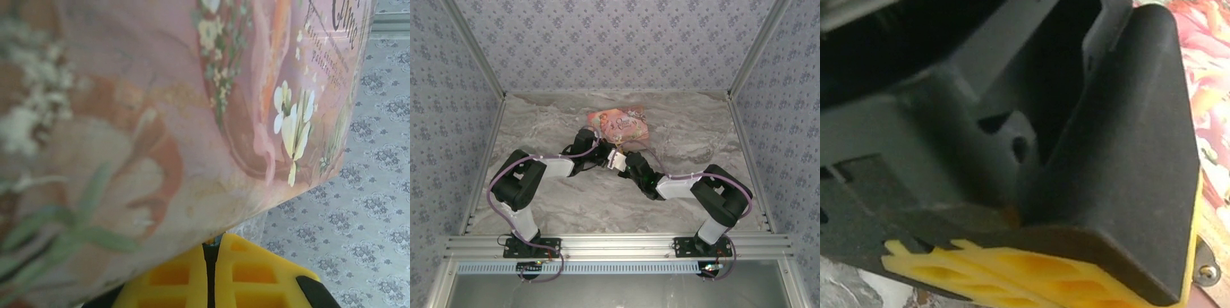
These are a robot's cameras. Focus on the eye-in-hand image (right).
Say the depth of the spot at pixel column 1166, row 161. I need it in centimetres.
~7.4 centimetres
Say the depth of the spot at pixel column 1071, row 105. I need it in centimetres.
~6.8 centimetres
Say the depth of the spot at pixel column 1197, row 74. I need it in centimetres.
~16.6 centimetres
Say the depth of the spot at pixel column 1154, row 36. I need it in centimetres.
~7.8 centimetres
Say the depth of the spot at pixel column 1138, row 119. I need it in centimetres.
~6.5 centimetres
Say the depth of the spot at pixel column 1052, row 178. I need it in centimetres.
~6.0 centimetres
